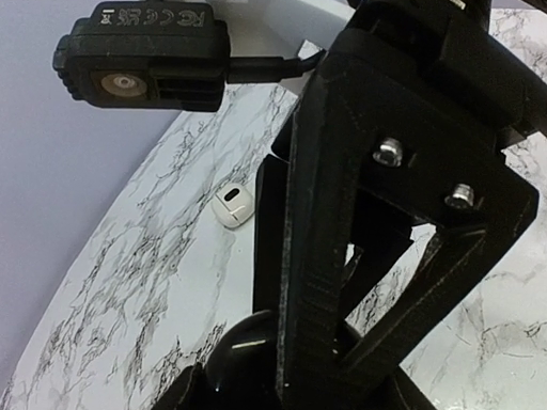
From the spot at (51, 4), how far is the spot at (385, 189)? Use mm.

566 mm.

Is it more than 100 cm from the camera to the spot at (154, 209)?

Nope.

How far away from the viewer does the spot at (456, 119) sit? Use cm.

7.3 cm.

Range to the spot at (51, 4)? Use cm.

41.0 cm.

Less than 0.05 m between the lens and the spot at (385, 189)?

Nope.

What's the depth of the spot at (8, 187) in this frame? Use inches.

16.6 in.

